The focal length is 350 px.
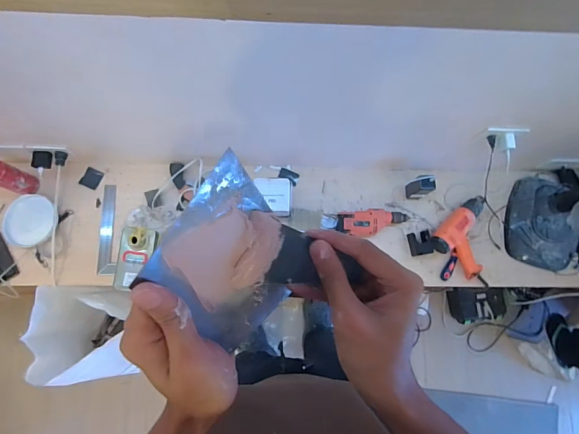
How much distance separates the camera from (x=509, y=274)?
3.925 ft

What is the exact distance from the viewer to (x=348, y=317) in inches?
9.57

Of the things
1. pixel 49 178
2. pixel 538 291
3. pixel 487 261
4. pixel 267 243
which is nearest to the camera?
pixel 267 243

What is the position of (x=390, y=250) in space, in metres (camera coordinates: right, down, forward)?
(0.343, 0.113, 1.200)

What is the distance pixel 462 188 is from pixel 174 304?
1.24 metres

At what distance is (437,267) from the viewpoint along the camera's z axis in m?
1.21

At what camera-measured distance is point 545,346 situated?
5.760 ft

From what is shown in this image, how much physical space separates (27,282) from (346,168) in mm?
1119

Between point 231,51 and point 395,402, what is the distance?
110.5 cm

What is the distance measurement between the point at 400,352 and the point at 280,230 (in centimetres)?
12.4

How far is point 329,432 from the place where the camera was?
35.3cm

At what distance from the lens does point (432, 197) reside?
1.26 m

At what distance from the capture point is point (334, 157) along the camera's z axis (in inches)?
48.08

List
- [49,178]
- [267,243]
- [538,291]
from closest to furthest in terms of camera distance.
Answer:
[267,243], [49,178], [538,291]

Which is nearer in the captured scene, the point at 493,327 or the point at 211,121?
the point at 211,121

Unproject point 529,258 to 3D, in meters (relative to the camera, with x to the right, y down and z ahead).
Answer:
(0.824, 0.142, 1.209)

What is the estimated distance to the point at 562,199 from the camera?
1.20 metres

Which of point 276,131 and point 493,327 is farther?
point 493,327

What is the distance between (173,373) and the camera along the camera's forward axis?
0.685 ft

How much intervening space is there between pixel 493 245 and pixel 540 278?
187 mm

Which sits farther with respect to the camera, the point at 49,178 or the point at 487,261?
the point at 487,261

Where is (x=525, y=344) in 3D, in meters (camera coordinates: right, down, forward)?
(1.254, 0.676, 1.864)

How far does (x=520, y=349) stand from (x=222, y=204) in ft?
7.35
